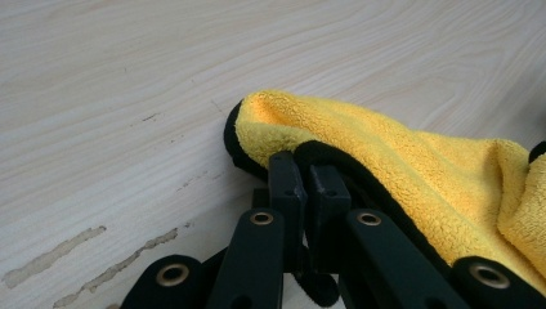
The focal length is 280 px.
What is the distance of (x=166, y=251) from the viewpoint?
147mm

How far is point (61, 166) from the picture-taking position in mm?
164

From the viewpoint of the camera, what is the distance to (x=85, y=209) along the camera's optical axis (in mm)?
152

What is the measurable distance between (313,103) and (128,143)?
0.12 meters

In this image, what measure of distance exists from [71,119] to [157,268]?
17.1cm

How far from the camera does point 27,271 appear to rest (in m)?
0.13

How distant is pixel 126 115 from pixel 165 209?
7.7cm

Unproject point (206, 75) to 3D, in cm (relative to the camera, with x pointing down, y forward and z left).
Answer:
(-6.4, 22.4, 5.3)

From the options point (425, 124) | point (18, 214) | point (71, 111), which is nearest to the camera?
point (18, 214)

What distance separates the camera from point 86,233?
0.15 meters

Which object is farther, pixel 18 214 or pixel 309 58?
pixel 309 58

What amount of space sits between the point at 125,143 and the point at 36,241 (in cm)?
6.8

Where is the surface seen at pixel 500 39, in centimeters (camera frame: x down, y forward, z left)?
(-13.7, 32.8, -26.8)

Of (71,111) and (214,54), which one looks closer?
(71,111)

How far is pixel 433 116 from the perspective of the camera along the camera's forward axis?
0.23 meters

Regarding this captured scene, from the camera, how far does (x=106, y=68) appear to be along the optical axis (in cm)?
21.3

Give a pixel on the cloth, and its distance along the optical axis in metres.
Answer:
(385, 147), 0.177 metres

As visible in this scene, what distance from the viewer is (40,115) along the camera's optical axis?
0.598 feet
